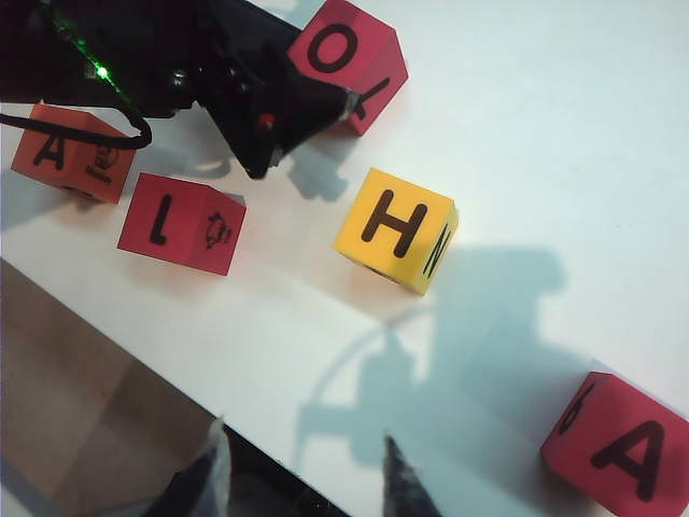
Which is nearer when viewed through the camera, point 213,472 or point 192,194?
point 213,472

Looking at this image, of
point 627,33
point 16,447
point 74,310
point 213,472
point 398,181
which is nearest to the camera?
point 213,472

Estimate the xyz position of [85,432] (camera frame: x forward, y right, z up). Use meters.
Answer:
(1.195, -0.644, -0.426)

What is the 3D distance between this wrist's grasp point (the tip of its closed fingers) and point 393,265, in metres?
0.166

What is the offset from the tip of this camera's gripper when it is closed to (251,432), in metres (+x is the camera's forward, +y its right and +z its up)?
(0.216, -0.054, -0.074)

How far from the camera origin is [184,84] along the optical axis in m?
0.225

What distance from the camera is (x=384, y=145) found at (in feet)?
1.062

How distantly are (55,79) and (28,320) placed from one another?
1.341m

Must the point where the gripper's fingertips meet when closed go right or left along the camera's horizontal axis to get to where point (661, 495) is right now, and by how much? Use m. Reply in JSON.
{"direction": "right", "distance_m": 0.141}

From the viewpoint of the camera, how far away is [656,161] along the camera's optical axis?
0.278 m

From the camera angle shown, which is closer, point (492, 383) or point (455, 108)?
point (492, 383)

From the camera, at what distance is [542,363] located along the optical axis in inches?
10.82

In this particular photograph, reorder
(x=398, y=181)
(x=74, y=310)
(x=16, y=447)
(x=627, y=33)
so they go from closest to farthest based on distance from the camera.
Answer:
(x=398, y=181), (x=627, y=33), (x=74, y=310), (x=16, y=447)

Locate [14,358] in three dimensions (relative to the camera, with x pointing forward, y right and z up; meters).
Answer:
(1.288, -0.882, -0.265)

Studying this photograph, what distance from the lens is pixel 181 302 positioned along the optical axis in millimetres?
343

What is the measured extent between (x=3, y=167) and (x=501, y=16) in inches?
16.05

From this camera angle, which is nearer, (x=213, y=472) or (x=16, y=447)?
(x=213, y=472)

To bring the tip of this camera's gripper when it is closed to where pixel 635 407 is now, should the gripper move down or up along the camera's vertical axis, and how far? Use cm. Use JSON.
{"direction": "down", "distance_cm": 2.9}

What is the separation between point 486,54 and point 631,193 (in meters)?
0.125

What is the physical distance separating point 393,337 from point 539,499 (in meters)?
0.116

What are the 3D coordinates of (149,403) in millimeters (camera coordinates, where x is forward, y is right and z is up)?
(1163, -477, -346)

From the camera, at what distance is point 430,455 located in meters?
0.282

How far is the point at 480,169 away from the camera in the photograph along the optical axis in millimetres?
304

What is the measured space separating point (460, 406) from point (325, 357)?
0.086m

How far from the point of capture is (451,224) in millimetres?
274

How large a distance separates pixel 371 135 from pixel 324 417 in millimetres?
184

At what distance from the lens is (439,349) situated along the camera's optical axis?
291 millimetres
